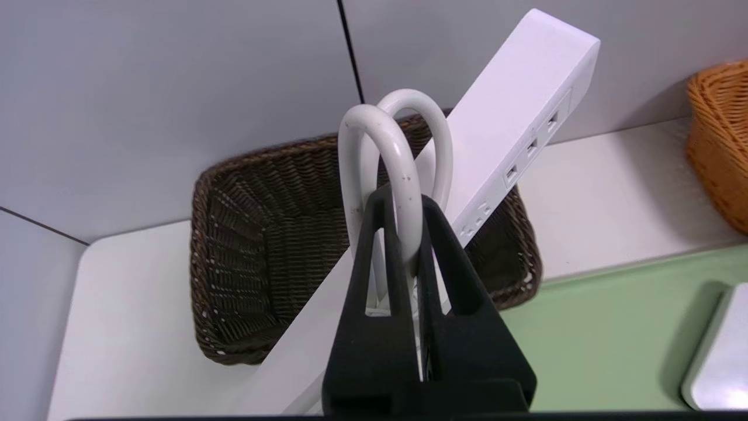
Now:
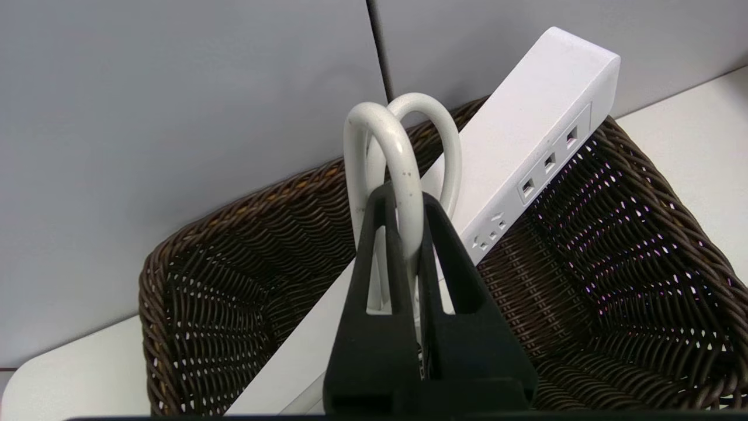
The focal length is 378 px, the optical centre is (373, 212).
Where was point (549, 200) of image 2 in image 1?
hidden
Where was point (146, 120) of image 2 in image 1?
[223, 90]
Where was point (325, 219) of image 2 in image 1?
[315, 173]
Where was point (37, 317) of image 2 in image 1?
[118, 205]
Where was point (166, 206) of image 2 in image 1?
[219, 143]
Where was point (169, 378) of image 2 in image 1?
[203, 241]
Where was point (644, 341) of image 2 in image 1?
[491, 278]
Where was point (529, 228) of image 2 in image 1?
hidden
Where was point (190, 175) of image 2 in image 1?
[238, 126]
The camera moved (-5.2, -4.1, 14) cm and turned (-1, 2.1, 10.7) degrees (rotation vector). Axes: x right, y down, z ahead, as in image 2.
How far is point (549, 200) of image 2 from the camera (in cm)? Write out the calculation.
Match in image 1: hidden, so can't triangulate
Estimated depth ≈ 27.8 cm
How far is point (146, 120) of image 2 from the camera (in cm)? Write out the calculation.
Match in image 1: (223, 90)
Lens distortion: small
Corrected for the turn = (223, 90) rotated by (1, -2.1, -10.7) degrees = (185, 113)
Disparity in x = 185 - 146 = 39 px
Pixels from centre = 185 - 373 = -188 px
Depth = (focal length × move right - pixels from centre × move ahead) / disparity = (378 × (-5.2) - (-188) × 14) / 39 = (-1965.6 - (-2632)) / 39 = 666.4 / 39 = 17.1 cm
